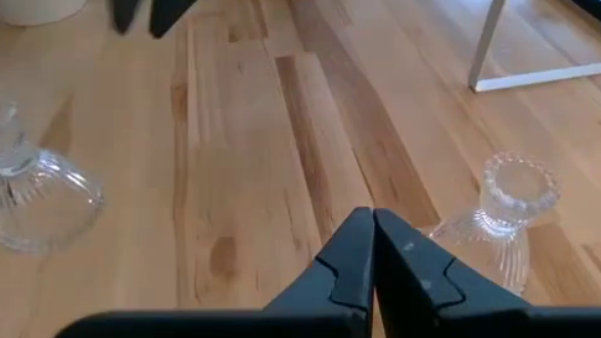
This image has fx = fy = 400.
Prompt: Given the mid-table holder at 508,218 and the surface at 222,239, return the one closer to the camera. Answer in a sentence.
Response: Weighing the mid-table holder at 508,218 against the surface at 222,239 for camera distance, the nearer is the mid-table holder at 508,218.

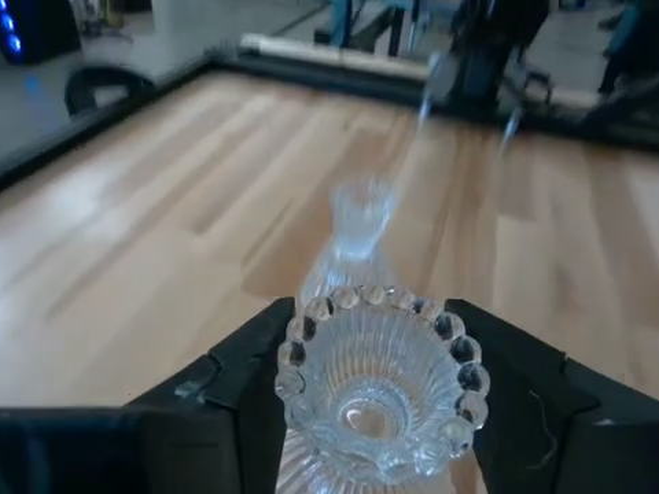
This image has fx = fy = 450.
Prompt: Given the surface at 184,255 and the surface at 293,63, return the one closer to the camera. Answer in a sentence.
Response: Weighing the surface at 184,255 against the surface at 293,63 for camera distance, the nearer is the surface at 184,255.

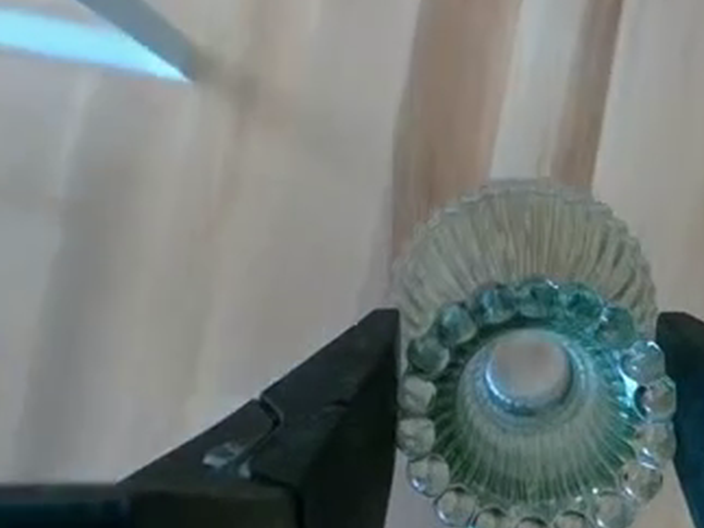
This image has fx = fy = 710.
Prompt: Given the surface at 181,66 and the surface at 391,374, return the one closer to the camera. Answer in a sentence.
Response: Weighing the surface at 181,66 against the surface at 391,374 for camera distance, the nearer is the surface at 391,374.

